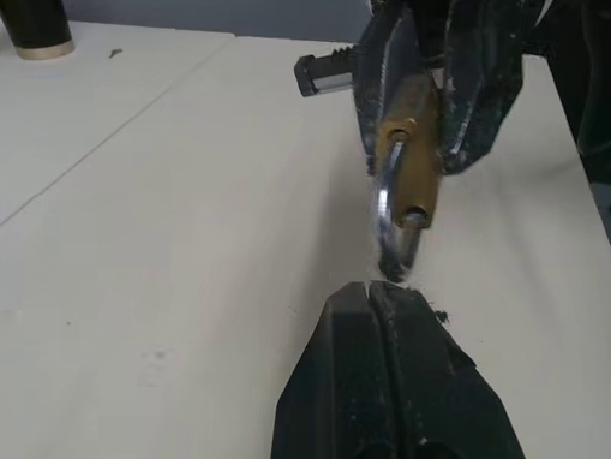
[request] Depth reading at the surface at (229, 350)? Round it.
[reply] 22 centimeters
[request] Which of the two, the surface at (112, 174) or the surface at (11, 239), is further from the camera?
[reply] the surface at (112, 174)
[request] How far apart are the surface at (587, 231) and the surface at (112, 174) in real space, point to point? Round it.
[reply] 32 centimeters
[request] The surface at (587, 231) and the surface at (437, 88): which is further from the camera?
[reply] the surface at (587, 231)
